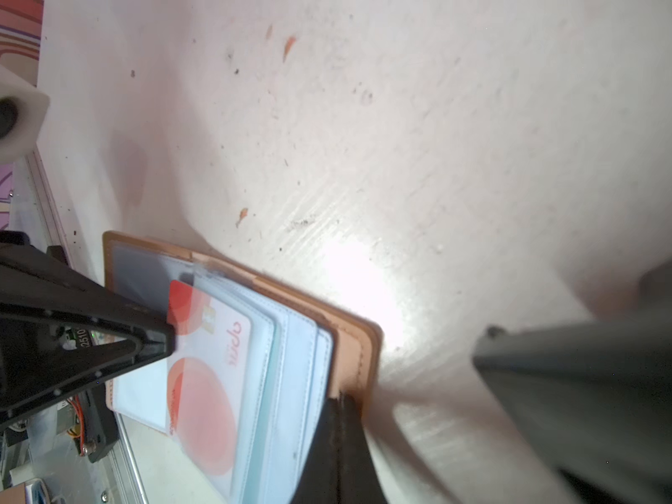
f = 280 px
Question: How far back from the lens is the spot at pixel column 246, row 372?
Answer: 4.6 inches or so.

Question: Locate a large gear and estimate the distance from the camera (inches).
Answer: I can't spot any large gear.

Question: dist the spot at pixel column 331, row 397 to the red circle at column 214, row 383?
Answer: They're about 2.5 inches apart.

